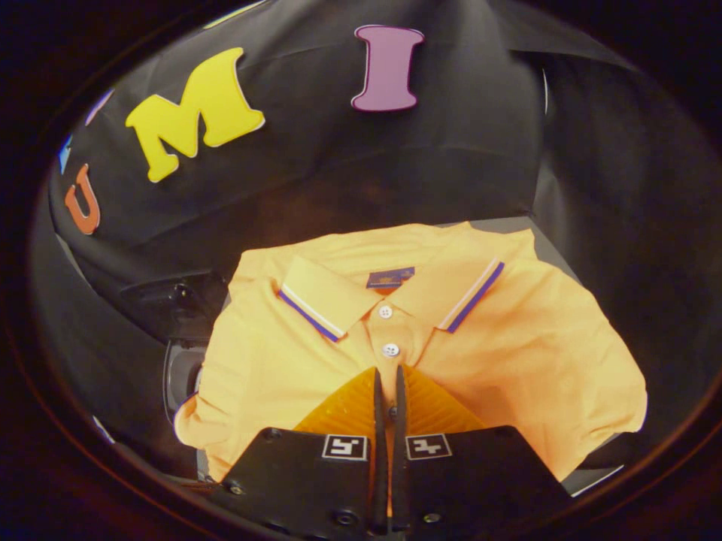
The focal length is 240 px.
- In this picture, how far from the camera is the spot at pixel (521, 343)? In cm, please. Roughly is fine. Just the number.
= 12
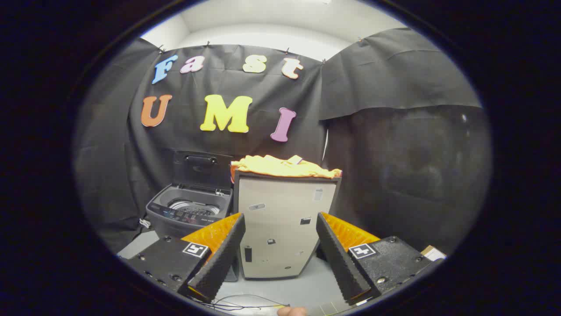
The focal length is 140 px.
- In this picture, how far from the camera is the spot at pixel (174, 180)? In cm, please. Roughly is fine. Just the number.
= 61
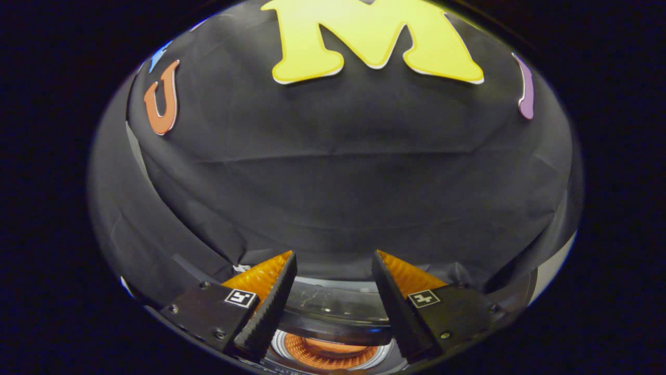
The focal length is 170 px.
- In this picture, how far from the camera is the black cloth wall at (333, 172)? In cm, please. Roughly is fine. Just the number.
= 37
